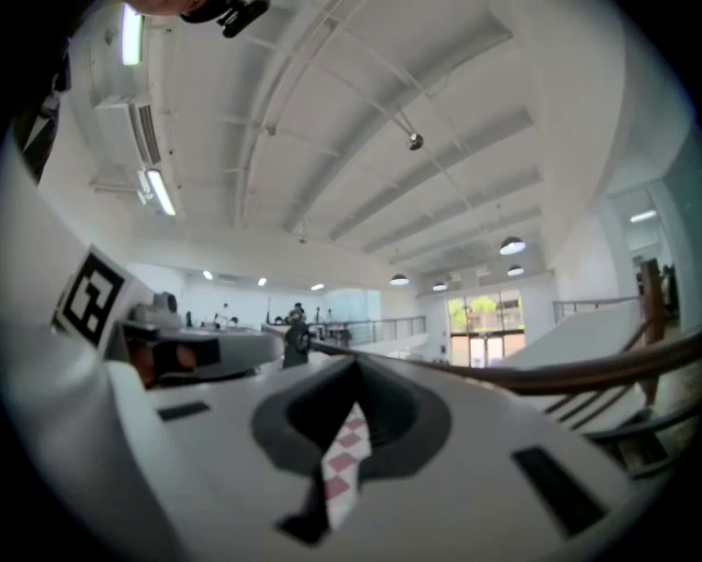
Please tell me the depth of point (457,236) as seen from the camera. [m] 5.115 meters
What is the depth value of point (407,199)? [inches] 150.6 inches
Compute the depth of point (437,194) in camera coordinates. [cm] 358.4 centimeters
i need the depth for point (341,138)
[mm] 2259 millimeters
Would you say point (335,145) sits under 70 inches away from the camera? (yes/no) no
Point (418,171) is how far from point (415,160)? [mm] 329 millimeters
